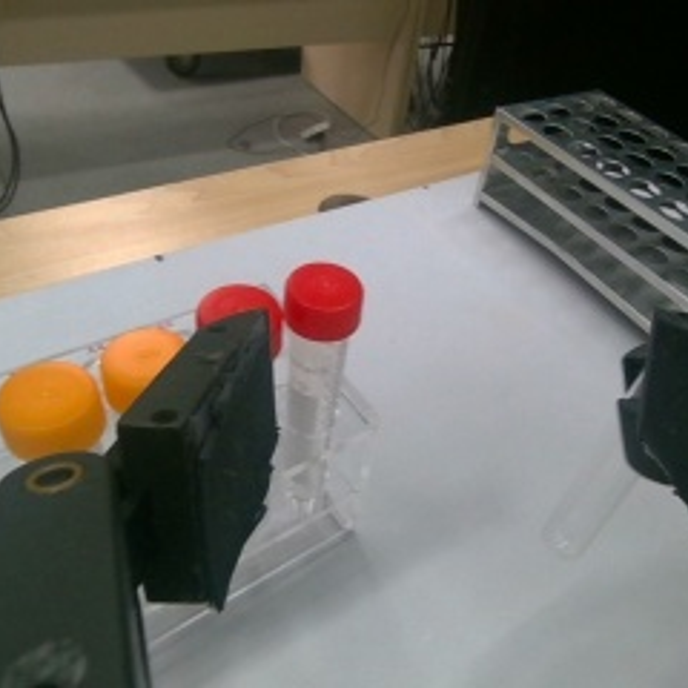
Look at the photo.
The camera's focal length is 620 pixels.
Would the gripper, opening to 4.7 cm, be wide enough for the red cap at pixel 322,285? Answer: yes
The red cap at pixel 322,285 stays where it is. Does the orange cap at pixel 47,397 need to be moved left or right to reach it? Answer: right
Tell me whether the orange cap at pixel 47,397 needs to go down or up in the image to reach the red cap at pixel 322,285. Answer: up
